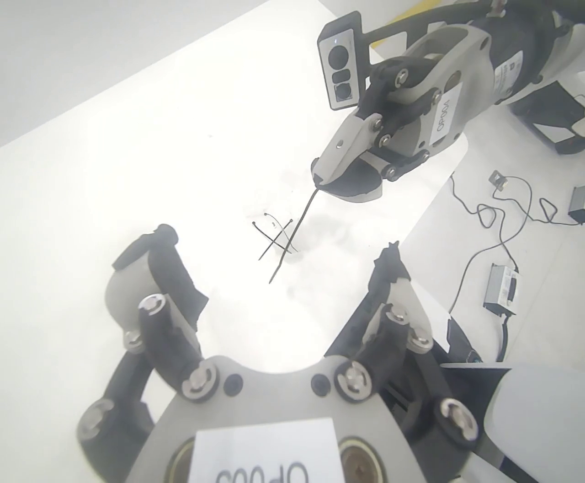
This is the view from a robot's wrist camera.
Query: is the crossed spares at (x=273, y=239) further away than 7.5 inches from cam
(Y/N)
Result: Y.
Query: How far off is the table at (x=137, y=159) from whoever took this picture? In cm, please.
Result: 35.1 centimetres.
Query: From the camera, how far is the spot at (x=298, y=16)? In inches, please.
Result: 19.4 inches.
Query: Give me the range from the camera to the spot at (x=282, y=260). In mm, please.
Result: 359 millimetres.
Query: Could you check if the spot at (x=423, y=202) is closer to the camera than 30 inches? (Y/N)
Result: Y.
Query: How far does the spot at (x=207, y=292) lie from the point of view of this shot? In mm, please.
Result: 325 millimetres.
